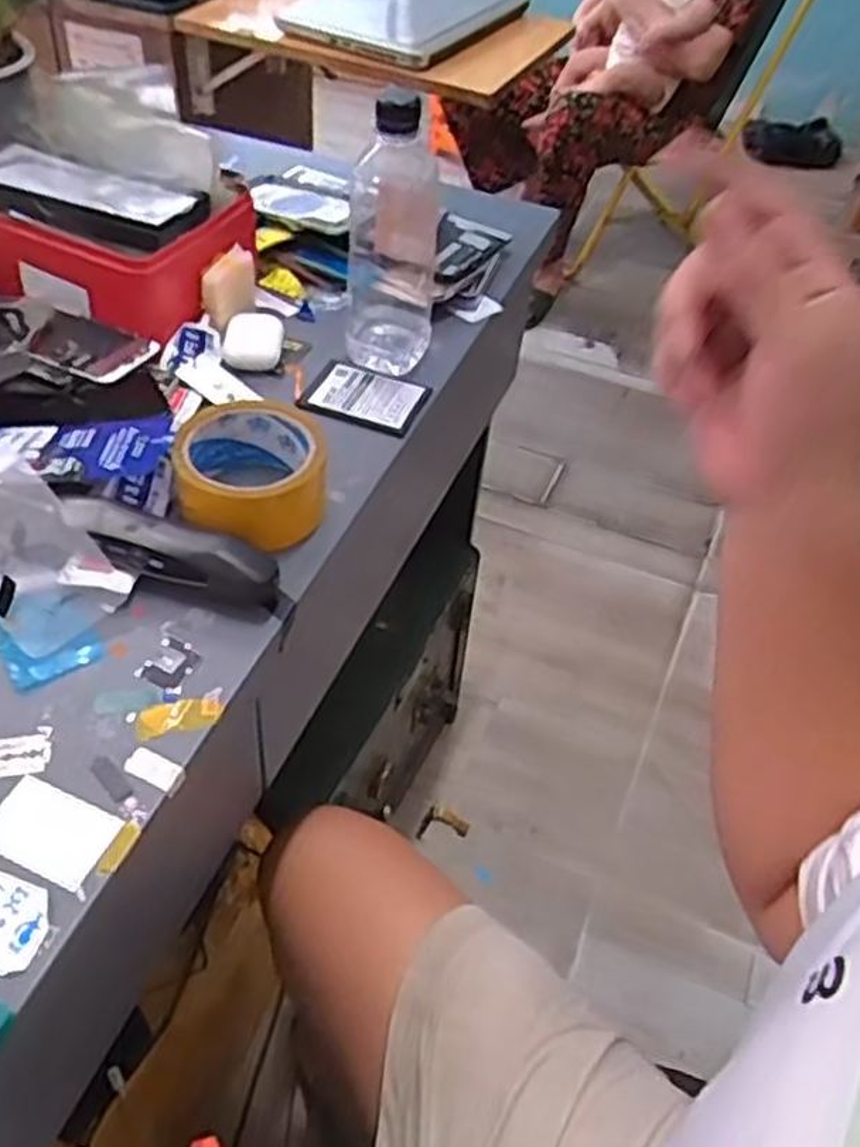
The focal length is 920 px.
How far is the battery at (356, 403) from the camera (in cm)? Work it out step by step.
Edge pixels: (313, 383), (417, 414)
True size ≈ 8.1 cm
Apparent size = √((417 − 313)² + (414 − 383)²) = 109 px
Depth = focal length × true size ÷ apparent size = 920 × 8.1 ÷ 109 = 68.4 cm
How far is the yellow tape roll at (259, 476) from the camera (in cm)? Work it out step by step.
Edge pixels: (172, 474), (327, 474)
True size ≈ 10.1 cm
Apparent size = 327 − 172 = 155 px
Depth = focal length × true size ÷ apparent size = 920 × 10.1 ÷ 155 = 59.9 cm
